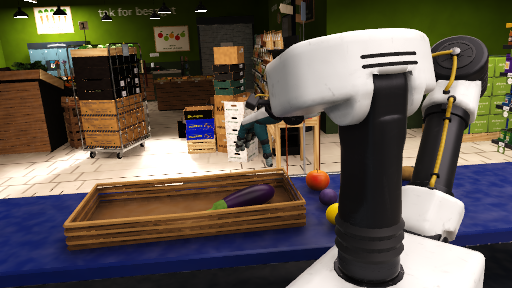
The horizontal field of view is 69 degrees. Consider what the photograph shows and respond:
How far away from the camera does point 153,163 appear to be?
5.320 metres

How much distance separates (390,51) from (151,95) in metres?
11.684

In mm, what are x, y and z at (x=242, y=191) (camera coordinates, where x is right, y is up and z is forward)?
(-36, -128, 1015)

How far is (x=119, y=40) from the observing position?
1268.8cm

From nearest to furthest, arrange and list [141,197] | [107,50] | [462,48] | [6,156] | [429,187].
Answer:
[429,187] → [462,48] → [141,197] → [107,50] → [6,156]

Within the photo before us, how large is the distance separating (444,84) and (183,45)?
13018mm

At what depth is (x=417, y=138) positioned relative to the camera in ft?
19.719

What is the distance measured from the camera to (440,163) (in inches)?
22.22

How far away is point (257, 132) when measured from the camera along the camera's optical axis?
89.4 centimetres

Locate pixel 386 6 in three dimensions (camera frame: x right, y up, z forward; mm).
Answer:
(2112, 2225, 6082)

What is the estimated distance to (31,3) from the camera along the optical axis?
12158 millimetres

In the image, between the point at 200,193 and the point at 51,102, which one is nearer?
the point at 200,193

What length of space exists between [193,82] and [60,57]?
555.6 centimetres

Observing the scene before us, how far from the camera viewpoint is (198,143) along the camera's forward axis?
18.602 ft

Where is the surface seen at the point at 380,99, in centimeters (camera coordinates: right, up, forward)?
(10.4, 3.7, 31.4)

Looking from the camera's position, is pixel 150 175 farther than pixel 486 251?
Yes

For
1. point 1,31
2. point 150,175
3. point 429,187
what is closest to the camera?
point 429,187

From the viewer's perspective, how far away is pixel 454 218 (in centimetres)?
52.1

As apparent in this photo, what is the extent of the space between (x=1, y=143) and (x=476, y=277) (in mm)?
7114

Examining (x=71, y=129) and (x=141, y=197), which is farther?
(x=71, y=129)

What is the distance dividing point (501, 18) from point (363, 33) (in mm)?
7503

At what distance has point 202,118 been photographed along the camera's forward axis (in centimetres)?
557.6

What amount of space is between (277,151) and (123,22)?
1038.1 centimetres
